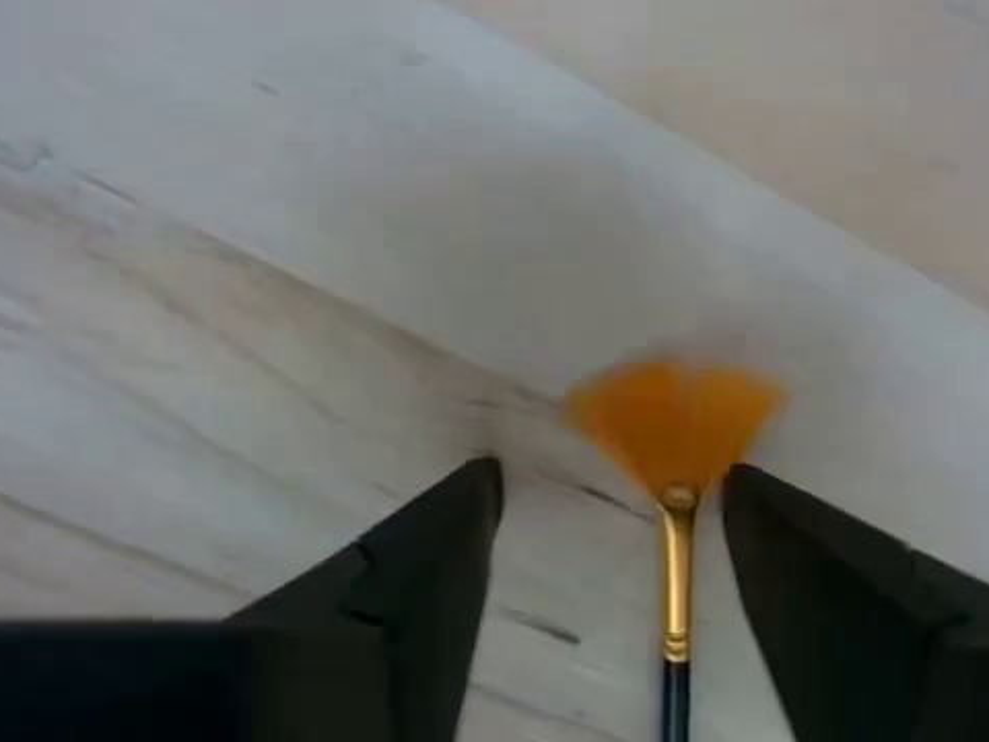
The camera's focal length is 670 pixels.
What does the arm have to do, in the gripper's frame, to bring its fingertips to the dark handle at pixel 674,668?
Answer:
right by 1 centimetre / down by 3 centimetres / back by 1 centimetre
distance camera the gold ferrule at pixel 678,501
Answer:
11 centimetres
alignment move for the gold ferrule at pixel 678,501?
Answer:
right by 1 centimetre / down by 0 centimetres
